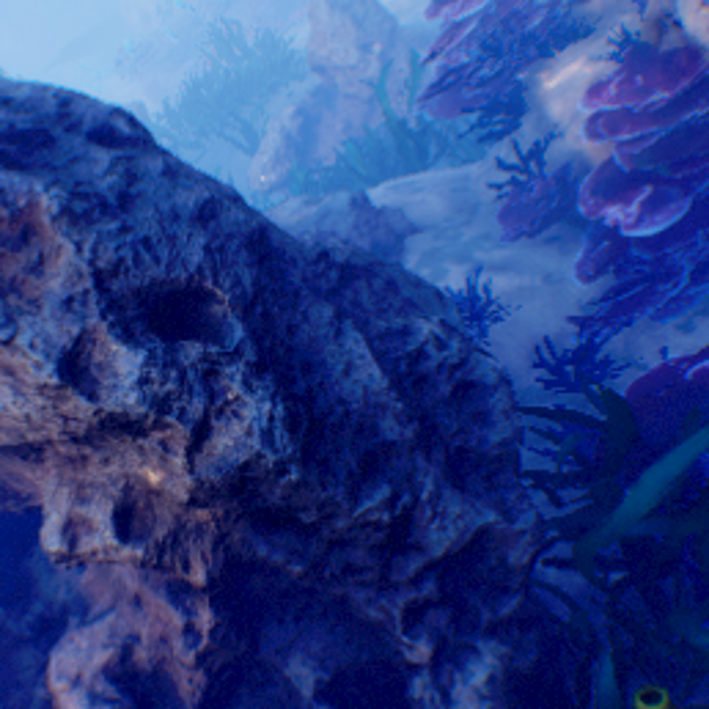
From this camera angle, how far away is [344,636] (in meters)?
4.64

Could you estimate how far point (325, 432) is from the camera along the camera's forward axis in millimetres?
4015

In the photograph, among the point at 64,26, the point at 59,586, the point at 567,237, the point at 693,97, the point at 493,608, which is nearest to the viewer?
the point at 493,608

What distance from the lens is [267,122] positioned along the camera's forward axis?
17.0m

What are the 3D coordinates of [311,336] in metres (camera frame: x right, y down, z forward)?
(-0.23, -0.08, 4.28)

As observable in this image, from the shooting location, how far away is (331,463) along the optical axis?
394 cm

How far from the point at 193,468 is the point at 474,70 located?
19.4ft

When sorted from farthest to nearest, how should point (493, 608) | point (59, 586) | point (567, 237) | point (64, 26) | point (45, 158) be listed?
point (64, 26) > point (567, 237) > point (59, 586) > point (493, 608) > point (45, 158)

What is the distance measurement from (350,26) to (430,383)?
11.0 meters

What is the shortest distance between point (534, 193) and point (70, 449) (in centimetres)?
510

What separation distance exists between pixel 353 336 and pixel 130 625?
198cm

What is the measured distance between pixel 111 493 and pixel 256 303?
43.8 inches

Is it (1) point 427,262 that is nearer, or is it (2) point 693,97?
(2) point 693,97

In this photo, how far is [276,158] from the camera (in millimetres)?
14507

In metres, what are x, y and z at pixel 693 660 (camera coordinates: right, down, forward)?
(1.51, 1.41, 4.27)

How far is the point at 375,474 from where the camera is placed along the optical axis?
4.05 m

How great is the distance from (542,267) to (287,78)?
1256 centimetres

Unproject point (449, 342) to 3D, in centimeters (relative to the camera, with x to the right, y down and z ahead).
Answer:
(45, -6, 463)

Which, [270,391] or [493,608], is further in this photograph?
[493,608]

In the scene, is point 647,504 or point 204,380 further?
point 647,504

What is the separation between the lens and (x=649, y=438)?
193 inches

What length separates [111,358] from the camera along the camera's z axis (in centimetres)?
354

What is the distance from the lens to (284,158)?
14.5m
